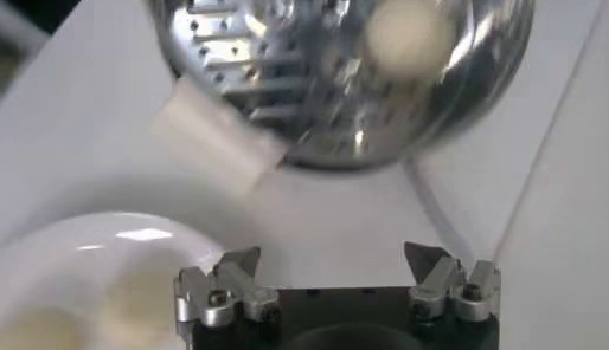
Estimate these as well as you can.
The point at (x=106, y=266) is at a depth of 42.3 cm.
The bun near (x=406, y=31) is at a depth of 31.3 cm.
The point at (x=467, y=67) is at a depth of 31.9 cm.
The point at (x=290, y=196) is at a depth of 47.2 cm.
